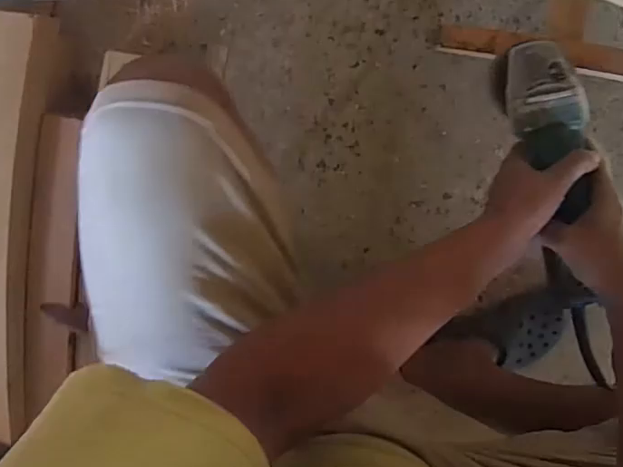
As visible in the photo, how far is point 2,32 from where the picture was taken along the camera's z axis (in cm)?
55.7

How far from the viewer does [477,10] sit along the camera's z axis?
669 millimetres

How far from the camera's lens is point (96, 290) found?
15.25 inches

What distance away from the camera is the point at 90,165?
1.233 feet

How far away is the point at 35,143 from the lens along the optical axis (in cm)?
63.3

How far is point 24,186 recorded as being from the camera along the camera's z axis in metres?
0.63

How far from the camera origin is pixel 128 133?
13.97 inches

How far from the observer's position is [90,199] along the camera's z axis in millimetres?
379

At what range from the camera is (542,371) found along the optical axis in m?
0.75
